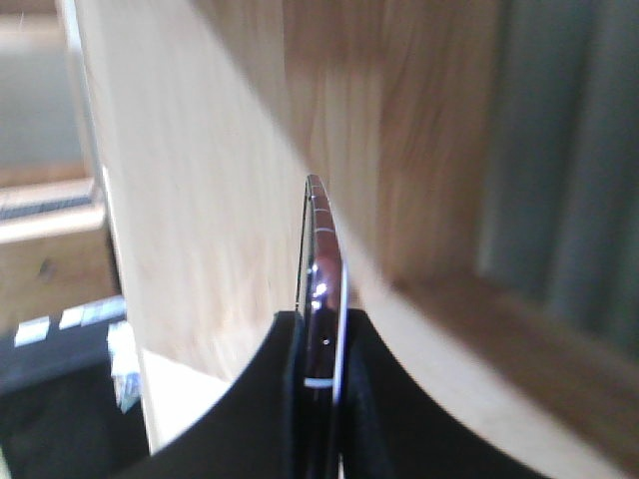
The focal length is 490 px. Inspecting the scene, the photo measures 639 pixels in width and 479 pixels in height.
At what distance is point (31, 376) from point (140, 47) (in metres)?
1.123

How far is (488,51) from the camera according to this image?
382 millimetres

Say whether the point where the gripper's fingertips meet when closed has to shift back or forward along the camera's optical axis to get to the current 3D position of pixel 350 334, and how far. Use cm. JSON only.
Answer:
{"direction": "back", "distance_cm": 1.9}

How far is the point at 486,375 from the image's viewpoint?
328 mm

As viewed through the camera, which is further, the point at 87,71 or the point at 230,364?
the point at 230,364

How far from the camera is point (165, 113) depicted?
29.0 cm

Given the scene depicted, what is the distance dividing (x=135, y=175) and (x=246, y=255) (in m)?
0.094

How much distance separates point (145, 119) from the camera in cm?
28.7

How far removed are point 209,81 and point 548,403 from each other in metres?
0.285

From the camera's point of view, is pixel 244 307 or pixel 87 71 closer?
pixel 87 71

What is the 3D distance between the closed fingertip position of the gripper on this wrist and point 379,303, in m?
0.289

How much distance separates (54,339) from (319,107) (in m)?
1.224

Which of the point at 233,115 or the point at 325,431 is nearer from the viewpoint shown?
the point at 325,431

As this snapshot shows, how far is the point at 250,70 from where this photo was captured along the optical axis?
304mm

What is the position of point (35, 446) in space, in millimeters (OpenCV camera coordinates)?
(-670, 524, 1168)

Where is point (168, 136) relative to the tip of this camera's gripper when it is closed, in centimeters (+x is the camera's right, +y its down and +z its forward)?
(-9.0, -8.3, 17.5)

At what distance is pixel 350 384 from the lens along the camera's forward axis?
0.086m

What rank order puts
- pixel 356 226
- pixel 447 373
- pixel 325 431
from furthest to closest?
pixel 356 226 > pixel 447 373 > pixel 325 431

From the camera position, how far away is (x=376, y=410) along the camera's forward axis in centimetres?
7.5

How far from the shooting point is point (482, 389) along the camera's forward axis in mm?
317

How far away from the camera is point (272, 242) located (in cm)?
35.2

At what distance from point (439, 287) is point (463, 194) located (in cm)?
8.4

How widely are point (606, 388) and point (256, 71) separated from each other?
0.298 m

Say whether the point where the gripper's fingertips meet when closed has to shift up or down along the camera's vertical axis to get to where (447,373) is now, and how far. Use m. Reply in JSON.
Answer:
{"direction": "down", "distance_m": 0.070}

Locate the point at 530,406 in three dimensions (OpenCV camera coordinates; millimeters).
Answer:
(129, 111, 303)

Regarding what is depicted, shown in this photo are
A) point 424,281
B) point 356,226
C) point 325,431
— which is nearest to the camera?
point 325,431

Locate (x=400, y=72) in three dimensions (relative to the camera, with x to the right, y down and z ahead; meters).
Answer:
(0.058, -0.109, 0.353)
